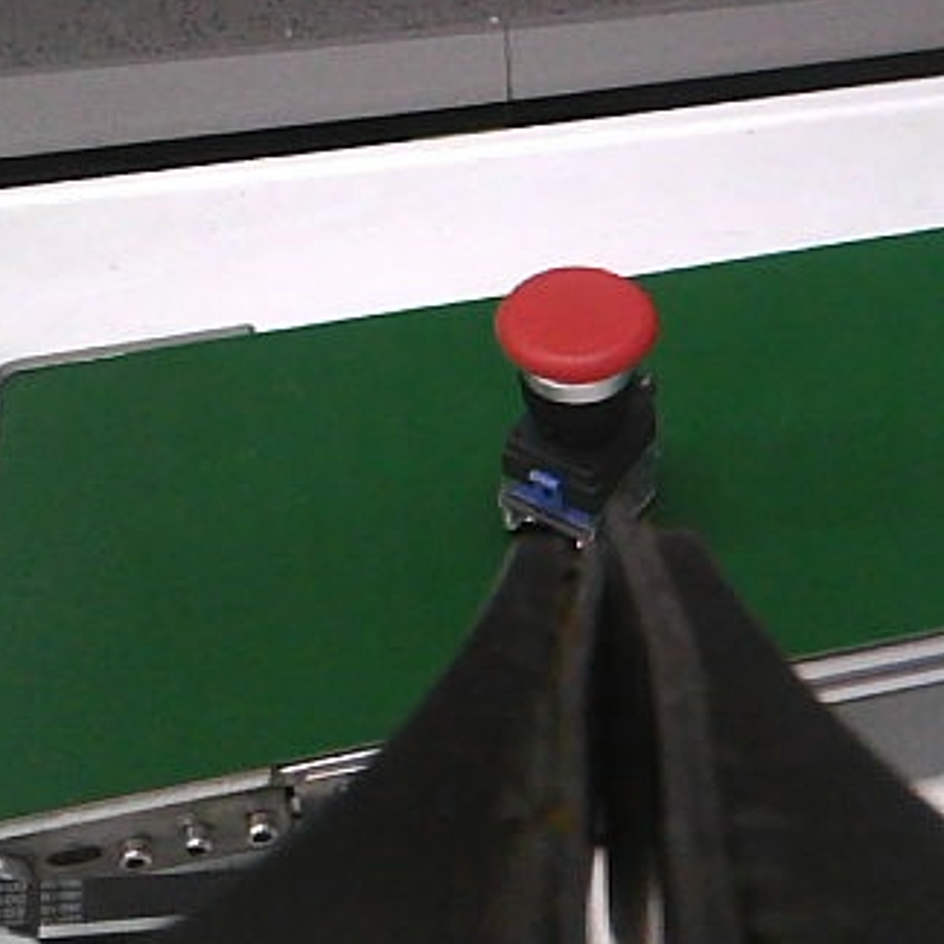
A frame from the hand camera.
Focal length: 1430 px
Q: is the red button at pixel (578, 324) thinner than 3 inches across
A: Yes.
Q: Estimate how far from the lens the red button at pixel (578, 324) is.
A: 338 millimetres.
